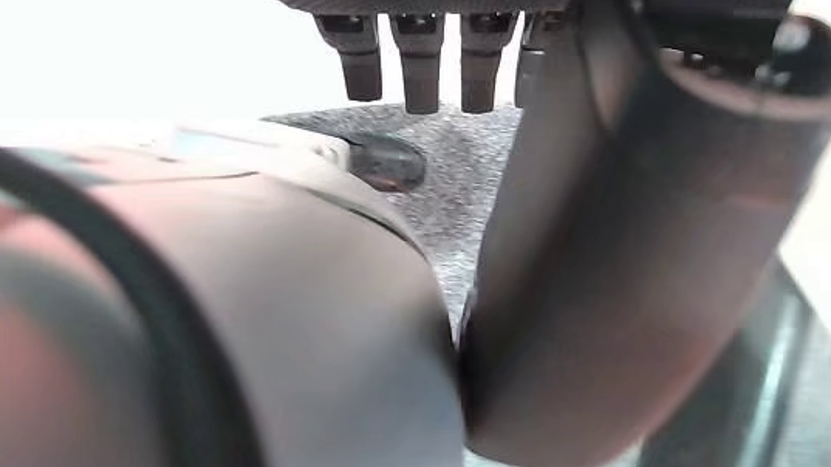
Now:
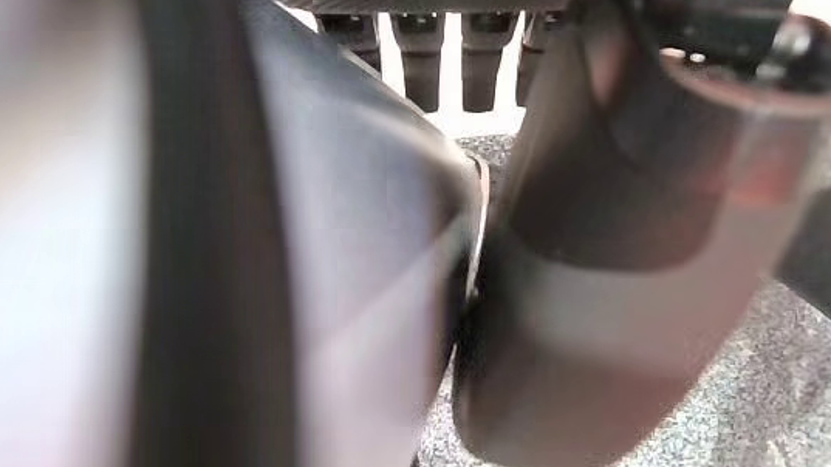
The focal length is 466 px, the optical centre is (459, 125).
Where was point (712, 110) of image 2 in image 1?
on the gripper
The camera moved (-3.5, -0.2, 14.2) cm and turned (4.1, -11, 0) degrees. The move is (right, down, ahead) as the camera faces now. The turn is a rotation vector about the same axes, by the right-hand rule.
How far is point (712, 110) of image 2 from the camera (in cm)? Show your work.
In image 1: it moves with the camera, so can't triangulate
Estimated depth: about 5.2 cm
